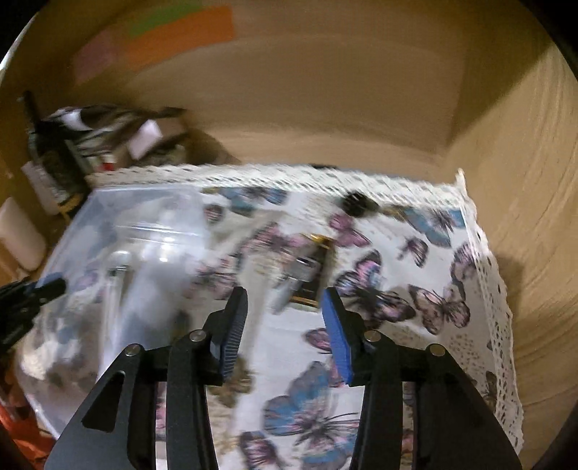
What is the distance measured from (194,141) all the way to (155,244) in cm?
19.9

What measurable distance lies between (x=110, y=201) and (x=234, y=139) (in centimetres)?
21.6

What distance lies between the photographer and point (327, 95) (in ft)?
0.837

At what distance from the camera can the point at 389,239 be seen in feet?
0.733

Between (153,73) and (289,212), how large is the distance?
0.328 m

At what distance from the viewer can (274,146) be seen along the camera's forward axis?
33.4 centimetres

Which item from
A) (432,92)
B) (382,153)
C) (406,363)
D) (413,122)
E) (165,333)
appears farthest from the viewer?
(382,153)

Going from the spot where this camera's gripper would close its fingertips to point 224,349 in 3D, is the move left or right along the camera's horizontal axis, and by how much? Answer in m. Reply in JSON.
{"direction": "left", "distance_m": 0.023}

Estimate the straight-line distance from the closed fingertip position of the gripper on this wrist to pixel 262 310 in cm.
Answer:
6.5

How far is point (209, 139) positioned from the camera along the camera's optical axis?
1.109 ft

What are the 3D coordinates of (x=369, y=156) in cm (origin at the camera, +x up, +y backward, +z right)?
(12.9, -31.4, 13.5)

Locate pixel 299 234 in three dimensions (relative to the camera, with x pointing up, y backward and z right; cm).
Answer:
(0.6, -23.7, 1.7)

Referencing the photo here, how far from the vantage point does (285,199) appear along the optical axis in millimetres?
271

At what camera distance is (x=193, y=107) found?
0.293 meters

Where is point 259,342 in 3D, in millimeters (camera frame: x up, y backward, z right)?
(-85, -168, -20)

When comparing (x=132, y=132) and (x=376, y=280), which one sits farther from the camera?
(x=132, y=132)

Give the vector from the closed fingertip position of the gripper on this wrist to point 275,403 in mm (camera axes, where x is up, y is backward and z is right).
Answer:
(-87, -5, -8)

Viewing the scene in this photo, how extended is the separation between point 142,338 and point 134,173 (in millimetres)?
243

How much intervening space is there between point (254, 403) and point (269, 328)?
0.066m

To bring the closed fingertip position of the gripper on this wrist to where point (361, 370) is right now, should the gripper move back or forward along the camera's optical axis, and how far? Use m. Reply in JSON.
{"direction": "back", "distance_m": 0.066}

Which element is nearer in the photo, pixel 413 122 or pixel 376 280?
pixel 376 280

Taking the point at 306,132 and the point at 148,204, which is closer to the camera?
the point at 148,204

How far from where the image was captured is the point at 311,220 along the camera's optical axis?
0.812 ft

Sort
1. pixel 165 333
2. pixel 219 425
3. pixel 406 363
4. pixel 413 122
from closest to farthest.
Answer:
pixel 406 363, pixel 219 425, pixel 165 333, pixel 413 122

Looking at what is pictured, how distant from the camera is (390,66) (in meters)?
0.199

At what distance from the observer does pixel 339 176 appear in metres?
0.267

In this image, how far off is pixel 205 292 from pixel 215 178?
16.2 centimetres
